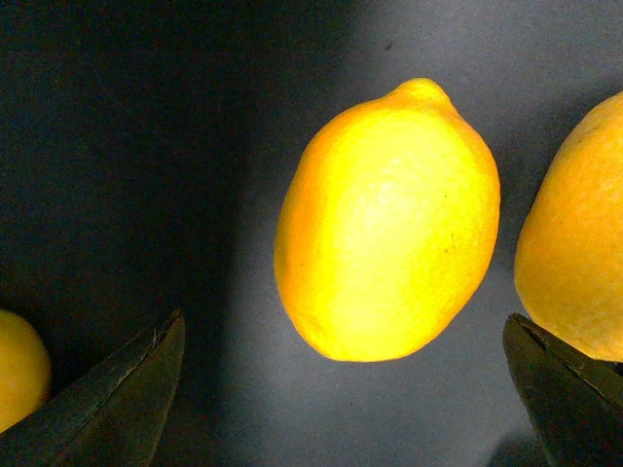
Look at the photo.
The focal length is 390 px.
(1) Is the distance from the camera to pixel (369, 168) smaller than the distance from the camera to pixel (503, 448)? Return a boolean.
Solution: true
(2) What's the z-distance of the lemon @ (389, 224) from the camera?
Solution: 3.6 inches
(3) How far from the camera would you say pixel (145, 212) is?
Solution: 7.1 inches
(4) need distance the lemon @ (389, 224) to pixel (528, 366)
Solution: 1.8 inches
